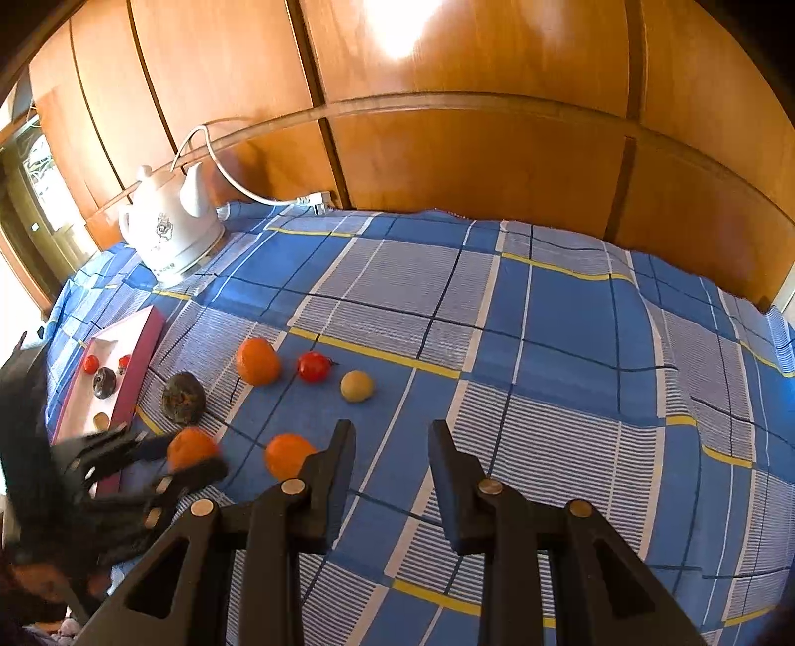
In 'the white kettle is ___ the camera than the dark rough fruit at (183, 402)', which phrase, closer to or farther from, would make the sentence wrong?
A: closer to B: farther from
A
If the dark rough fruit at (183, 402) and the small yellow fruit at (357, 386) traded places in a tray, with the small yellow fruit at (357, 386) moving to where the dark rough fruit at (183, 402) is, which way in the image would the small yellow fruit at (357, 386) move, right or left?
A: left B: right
A
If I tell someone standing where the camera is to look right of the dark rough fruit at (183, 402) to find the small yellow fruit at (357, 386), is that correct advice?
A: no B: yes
B
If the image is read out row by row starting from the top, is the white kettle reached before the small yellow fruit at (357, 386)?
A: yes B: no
A
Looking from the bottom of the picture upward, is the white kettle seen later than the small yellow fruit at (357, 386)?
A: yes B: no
A
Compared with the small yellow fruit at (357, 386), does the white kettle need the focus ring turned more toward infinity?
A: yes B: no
A
